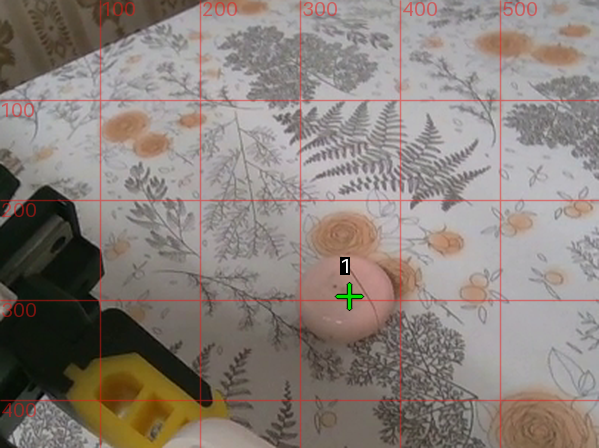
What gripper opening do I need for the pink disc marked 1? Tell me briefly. Edge to edge, the pink disc marked 1 spans 0.048 m.
